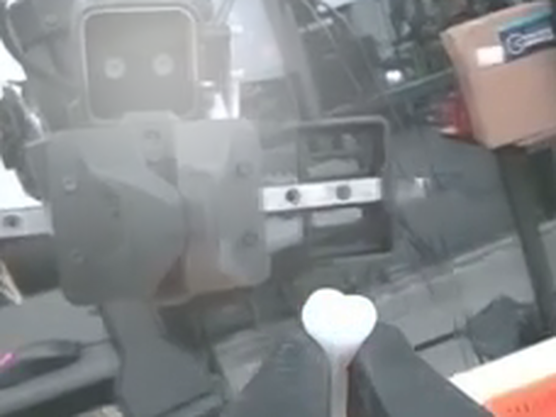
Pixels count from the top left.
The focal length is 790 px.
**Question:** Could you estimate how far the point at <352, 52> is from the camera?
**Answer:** 353 centimeters

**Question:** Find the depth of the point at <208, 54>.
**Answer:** 31 centimeters

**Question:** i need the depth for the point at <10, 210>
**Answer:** 28 centimeters

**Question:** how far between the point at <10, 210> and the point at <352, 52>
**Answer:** 335 centimeters

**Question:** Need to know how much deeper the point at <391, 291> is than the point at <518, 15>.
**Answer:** 142 centimeters

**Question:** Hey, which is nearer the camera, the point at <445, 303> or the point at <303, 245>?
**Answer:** the point at <303, 245>

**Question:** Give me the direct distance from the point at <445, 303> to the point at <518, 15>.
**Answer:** 145 centimeters

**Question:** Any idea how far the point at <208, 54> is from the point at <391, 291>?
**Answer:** 346 centimeters

